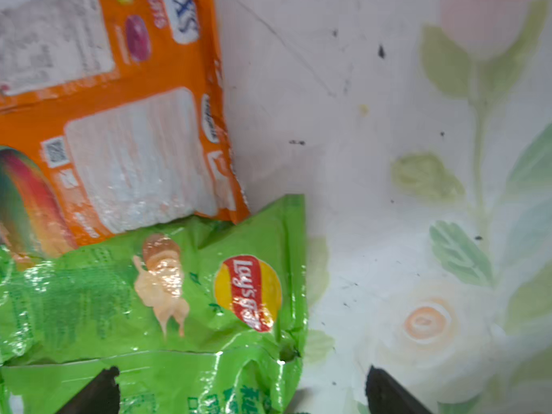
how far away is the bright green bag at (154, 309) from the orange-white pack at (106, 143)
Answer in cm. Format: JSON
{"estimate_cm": 9.4}
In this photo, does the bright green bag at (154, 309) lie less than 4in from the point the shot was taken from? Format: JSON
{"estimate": false}
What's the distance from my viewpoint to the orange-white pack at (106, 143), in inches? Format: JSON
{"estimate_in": 4.7}
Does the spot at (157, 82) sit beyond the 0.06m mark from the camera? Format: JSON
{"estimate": true}
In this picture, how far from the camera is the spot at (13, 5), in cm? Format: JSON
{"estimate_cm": 14.8}
